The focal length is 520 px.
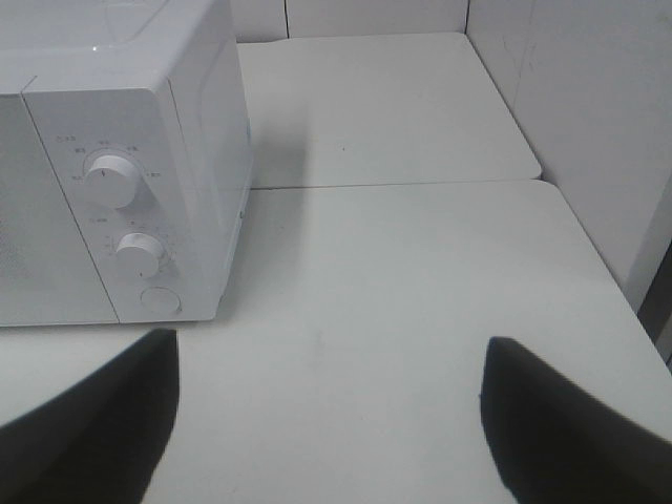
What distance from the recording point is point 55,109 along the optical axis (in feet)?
1.21

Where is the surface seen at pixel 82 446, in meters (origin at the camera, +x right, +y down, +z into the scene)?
(-0.033, 0.028, 0.069)

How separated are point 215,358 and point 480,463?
9.64 inches

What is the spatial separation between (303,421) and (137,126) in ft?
0.87

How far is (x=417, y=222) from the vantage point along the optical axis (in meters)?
0.63

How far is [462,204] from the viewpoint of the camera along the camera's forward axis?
0.66m

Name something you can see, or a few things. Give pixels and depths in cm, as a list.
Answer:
- knobs (110, 179): 38.7 cm

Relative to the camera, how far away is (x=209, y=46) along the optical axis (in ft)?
1.67

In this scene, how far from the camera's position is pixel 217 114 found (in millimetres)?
534

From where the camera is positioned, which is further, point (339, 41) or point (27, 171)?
point (339, 41)

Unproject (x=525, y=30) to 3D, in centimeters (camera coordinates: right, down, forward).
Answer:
(27.5, -29.3, 76.9)

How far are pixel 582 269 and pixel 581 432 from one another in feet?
1.71

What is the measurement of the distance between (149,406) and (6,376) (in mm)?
481

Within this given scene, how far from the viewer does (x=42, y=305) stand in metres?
0.49

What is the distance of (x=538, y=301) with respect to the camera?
52.6 centimetres

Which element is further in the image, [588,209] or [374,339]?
[588,209]

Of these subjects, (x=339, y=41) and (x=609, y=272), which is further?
(x=339, y=41)

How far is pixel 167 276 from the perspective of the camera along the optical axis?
0.47 meters
